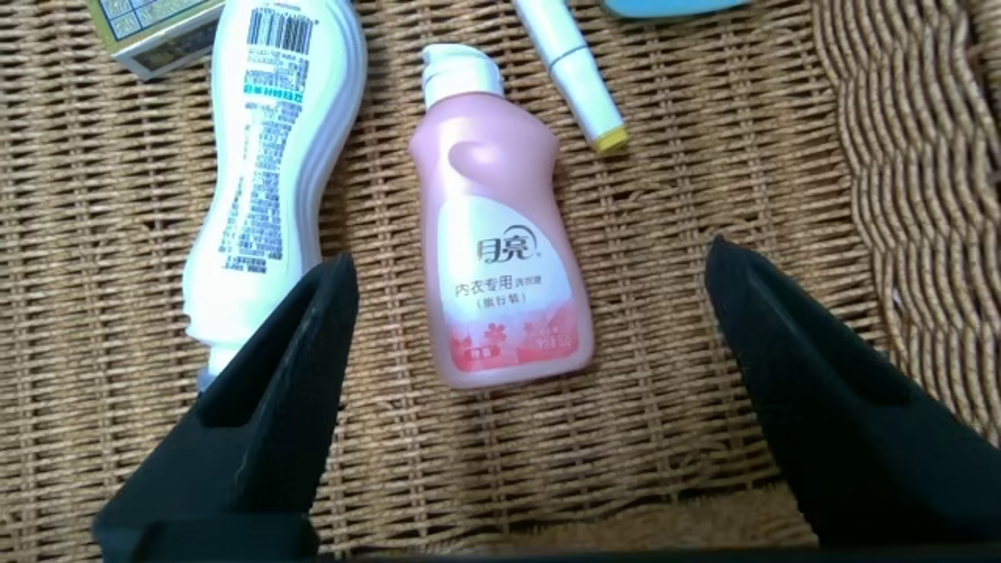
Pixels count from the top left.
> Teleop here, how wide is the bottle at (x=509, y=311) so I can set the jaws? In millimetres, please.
Around 46 mm, I'd say.
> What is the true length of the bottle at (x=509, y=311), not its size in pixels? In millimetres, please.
I'd say 120 mm.
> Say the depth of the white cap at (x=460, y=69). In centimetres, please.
Its depth is about 18.0 cm.
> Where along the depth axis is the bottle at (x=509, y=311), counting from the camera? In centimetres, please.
16.6 cm or so.
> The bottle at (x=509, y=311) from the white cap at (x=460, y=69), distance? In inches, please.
Close to 3.5 in.
